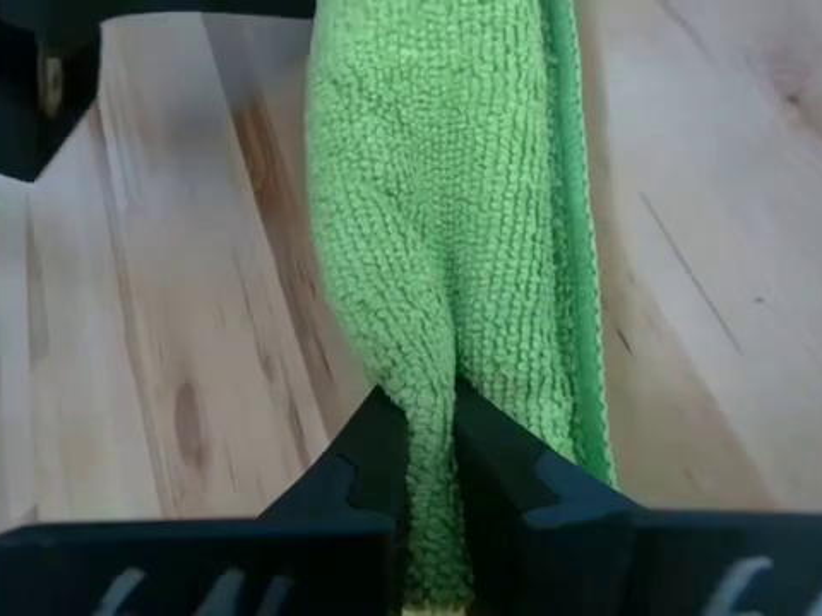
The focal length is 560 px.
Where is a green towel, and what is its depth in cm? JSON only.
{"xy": [456, 238], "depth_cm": 11.1}
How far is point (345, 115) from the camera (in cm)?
12.1
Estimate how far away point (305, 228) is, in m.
0.15
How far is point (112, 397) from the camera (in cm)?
21.9
